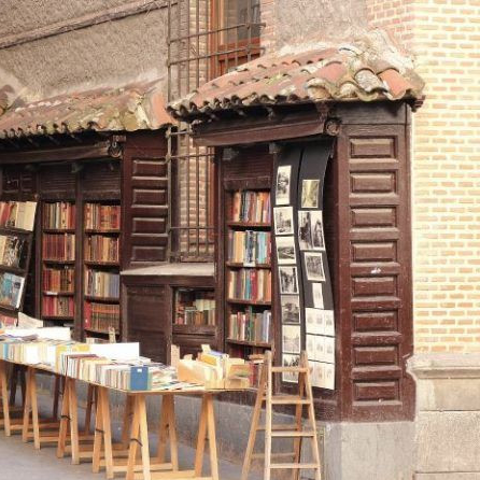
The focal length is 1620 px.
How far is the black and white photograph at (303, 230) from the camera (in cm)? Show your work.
Endpoints: (304, 210), (305, 249)
Physical size: about 32.3 cm
Size in pixels = sqrt((305 - 304)^2 + (249 - 210)^2) = 39 px
Distance = focal length * physical size / size in pixels = 1620 * 32.3 / 39 = 1341.7 cm
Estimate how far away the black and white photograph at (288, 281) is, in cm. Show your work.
Endpoints: (288, 266), (288, 294)
Physical size: about 23.9 cm
Size in pixels = 294 - 266 = 28 px
Distance = focal length * physical size / size in pixels = 1620 * 23.9 / 28 = 1382.8 cm
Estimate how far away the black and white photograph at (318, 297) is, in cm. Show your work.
Endpoints: (316, 282), (318, 308)
Physical size: about 21.5 cm
Size in pixels = sqrt((318 - 316)^2 + (308 - 282)^2) = 26 px
Distance = focal length * physical size / size in pixels = 1620 * 21.5 / 26 = 1339.6 cm
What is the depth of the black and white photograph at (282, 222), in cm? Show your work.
Endpoints: (283, 206), (283, 234)
Physical size: about 23.9 cm
Size in pixels = 234 - 206 = 28 px
Distance = focal length * physical size / size in pixels = 1620 * 23.9 / 28 = 1382.8 cm
